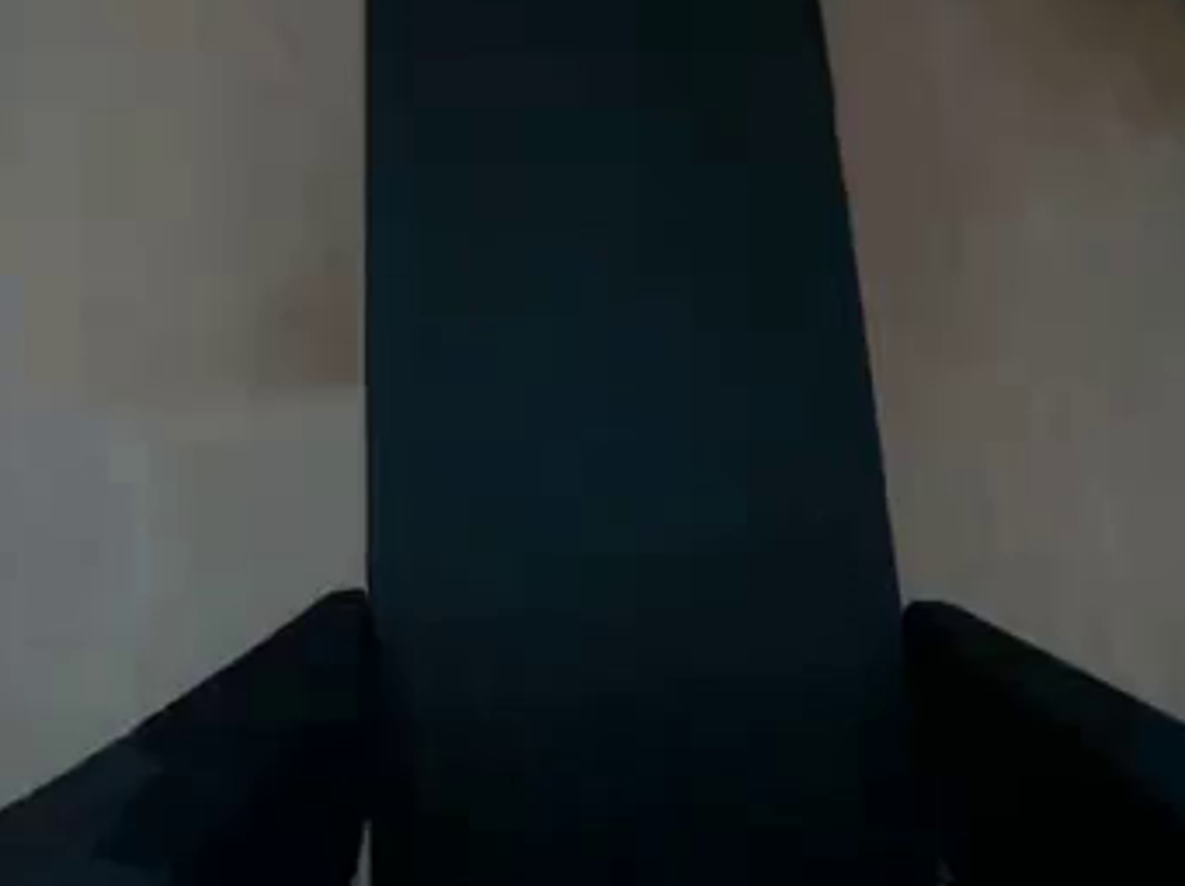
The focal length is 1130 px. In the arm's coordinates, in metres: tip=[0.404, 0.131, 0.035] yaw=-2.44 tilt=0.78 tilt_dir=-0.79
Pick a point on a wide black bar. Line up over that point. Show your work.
Wide black bar: pixel (658, 877)
Spot straight below the gripper: (633, 651)
Offset right in the image ≈ 0.002 m
Offset up in the image ≈ -0.021 m
Image right, in the arm's axes = (cos(yaw), sin(yaw)) = (cos(-2.44), sin(-2.44)) = (-0.764, -0.645)
Image up, in the arm's axes = (-sin(yaw), cos(yaw)) = (0.645, -0.764)
Move = offset right × image right + offset up × image up = 0.002 × (-0.764, -0.645) + (-0.021) × (0.645, -0.764) = (-0.015, 0.015) m
New position = tip + move = (0.404, 0.131) + (-0.015, 0.015) = (0.389, 0.146) m
Length of the move = √((-0.015)² + 0.015²) = 0.021 m
Lined up before moving (within 0.02 m)? 0.021 ≥ 0.02, so no
